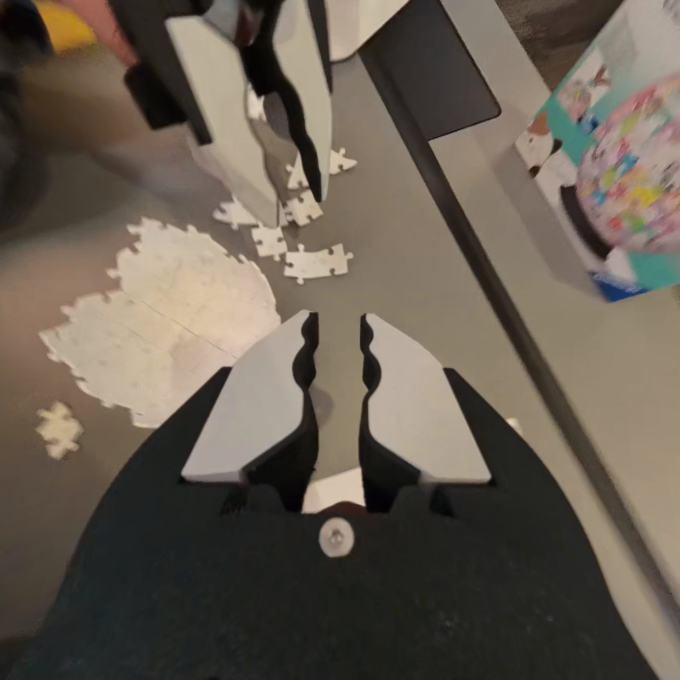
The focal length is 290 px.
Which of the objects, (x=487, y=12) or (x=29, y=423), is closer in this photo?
(x=29, y=423)

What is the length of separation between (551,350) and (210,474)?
30.5 centimetres

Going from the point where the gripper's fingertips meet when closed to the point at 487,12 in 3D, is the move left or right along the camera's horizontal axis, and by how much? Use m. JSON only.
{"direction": "right", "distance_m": 0.170}

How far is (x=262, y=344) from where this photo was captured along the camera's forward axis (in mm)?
104

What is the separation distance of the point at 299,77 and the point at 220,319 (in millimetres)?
165

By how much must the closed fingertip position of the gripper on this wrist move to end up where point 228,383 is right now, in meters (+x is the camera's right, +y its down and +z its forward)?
(-0.033, 0.024, -0.057)

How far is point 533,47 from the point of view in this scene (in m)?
1.195

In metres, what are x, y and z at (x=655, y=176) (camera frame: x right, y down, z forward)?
(0.233, -0.121, 0.211)

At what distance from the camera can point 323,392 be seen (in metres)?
0.249

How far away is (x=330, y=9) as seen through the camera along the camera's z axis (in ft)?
1.015

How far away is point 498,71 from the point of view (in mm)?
316

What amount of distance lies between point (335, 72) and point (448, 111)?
12.7 centimetres

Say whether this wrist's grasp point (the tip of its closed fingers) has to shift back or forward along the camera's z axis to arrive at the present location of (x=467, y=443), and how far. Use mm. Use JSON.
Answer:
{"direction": "back", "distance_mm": 73}

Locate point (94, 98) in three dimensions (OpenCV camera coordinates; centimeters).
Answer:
(-24.0, -23.6, 27.9)

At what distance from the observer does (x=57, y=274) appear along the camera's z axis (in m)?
0.251

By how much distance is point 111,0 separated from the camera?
10.4cm

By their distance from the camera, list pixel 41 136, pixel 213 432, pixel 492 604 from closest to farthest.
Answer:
pixel 492 604 → pixel 213 432 → pixel 41 136

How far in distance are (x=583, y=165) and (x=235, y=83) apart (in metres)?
0.290

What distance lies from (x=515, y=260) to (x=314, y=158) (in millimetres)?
218

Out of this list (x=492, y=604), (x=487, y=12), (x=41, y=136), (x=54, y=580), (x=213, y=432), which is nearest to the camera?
(x=492, y=604)

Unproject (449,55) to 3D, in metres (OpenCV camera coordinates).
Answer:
(0.121, -0.314, 0.315)

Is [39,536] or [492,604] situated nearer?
[492,604]

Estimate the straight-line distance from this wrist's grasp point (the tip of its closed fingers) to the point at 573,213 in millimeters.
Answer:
283

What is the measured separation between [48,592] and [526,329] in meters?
0.444

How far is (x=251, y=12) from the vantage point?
0.471 ft

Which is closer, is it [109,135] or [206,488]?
[206,488]

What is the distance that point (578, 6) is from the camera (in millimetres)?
1247
